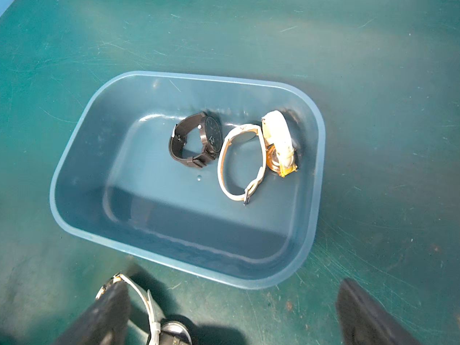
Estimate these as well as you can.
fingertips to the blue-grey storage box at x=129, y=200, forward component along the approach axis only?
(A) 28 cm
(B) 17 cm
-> B
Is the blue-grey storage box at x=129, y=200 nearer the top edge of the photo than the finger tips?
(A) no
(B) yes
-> B
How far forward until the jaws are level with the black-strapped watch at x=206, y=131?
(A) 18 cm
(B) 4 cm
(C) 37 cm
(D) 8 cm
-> A
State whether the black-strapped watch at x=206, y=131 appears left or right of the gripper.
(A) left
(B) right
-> A
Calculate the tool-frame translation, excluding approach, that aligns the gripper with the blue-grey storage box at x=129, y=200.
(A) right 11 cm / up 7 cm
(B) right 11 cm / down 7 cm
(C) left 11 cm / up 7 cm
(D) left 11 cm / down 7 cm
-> D
